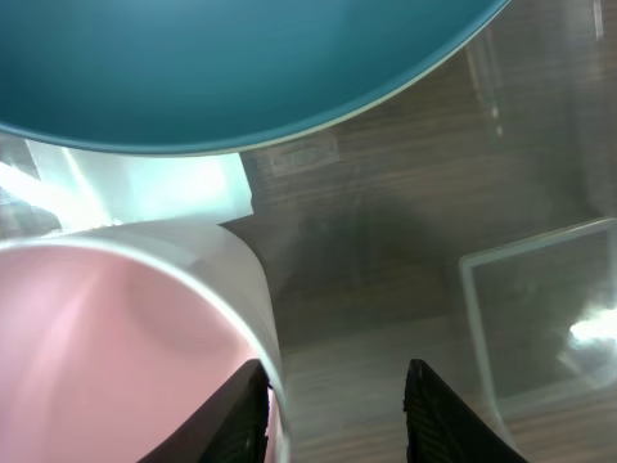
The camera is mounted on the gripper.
left or right of the gripper, the light blue bowl at (x=129, y=76)?
Left, I think.
From the camera, how far is the light blue bowl at (x=129, y=76)? (in centimeters)
Roughly 11.7 centimetres from the viewpoint.
Should the hand be moved left or right to match up with the pale pink cup at (x=140, y=306)?
Should be left.
Tool tip moves 8.5 centimetres along its heading. Still short of the pale pink cup at (x=140, y=306) afterwards? Write 1 for yes and 0 for no.
0
In the picture from the camera on the wrist, what's the up/down difference between the light blue bowl at (x=129, y=76) and the gripper's direction line? (in centimeters)
Just 6.0 centimetres up.
